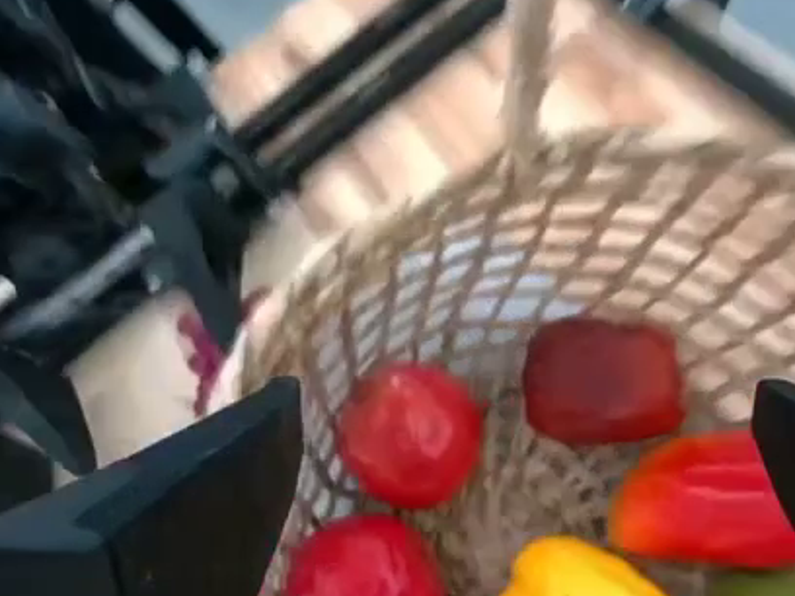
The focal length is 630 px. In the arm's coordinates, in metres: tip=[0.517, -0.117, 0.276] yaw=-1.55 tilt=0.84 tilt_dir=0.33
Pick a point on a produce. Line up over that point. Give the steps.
Produce: at (636, 478)
Where the gripper would land: (652, 519)
Gap right in the picture ≈ -0.006 m
Gap up in the picture ≈ 0.020 m
Picture right, in the arm's axes = (cos(yaw), sin(yaw)) = (cos(-1.55), sin(-1.55)) = (0.021, -1.000)
Picture up, in the arm's axes = (-sin(yaw), cos(yaw)) = (1.000, 0.021)
Move = gap right · picture right + gap up · picture up = -0.006 · (0.021, -1.000) + 0.020 · (1.000, 0.021) = (0.020, 0.006) m
Goal = tip + move = (0.517, -0.117) + (0.020, 0.006) = (0.537, -0.111) m
Distance to move = √(0.020² + 0.006²) = 0.021 m
Lined up to begin with (within 0.02 m)? 0.021 ≥ 0.02, so no
